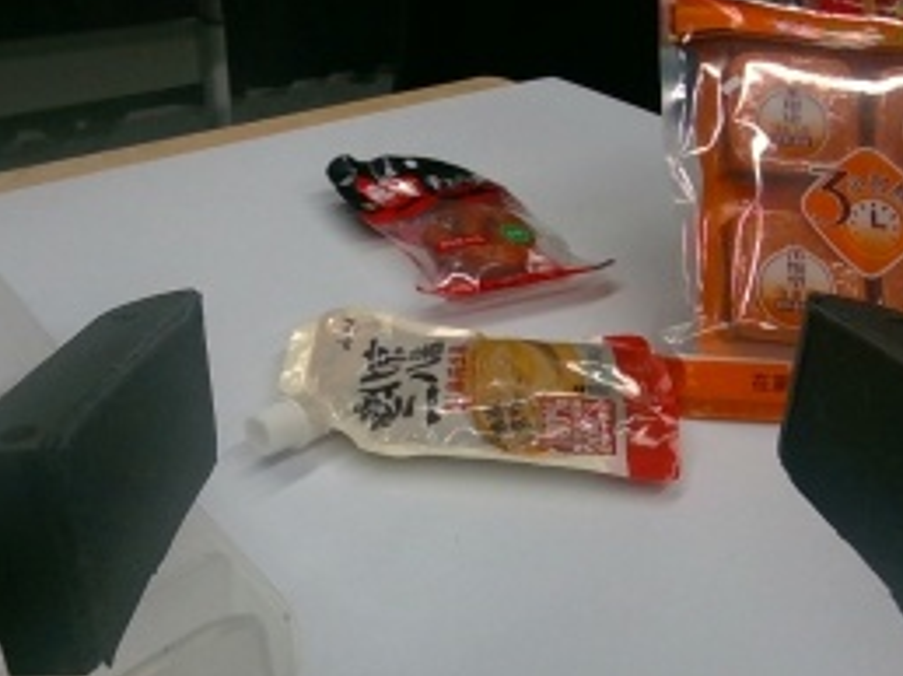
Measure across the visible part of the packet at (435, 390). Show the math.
True size ≈ 15.8 cm
Edge pixels: (281, 379), (672, 408)
Size in pixels = √((672 - 281)² + (408 - 379)²) = 392 px
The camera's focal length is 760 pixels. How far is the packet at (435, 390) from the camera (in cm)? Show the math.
Distance = focal length · true size / size in pixels = 760 · 15.8 / 392 = 30.6 cm
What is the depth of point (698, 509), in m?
0.290
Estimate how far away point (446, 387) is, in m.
0.309
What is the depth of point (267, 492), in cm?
27.6
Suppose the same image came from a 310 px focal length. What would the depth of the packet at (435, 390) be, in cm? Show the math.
Distance = focal length · true size / size in pixels = 310 · 15.8 / 392 = 12.5 cm
